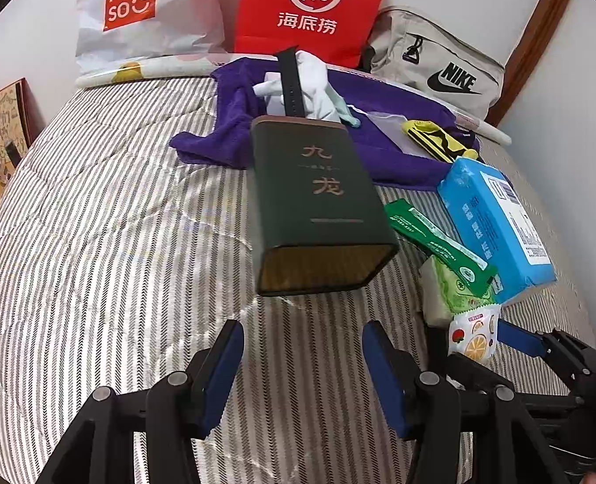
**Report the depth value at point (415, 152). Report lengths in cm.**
30.3 centimeters, roughly.

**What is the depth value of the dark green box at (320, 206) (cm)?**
It's roughly 14.6 centimeters from the lens.

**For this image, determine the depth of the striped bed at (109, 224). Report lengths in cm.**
The camera is 17.9 centimeters from the striped bed at (109, 224).

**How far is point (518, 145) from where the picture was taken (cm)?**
Maybe 54.4 centimeters.

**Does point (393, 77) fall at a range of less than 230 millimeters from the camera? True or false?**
False

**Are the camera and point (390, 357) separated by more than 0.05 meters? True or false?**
True

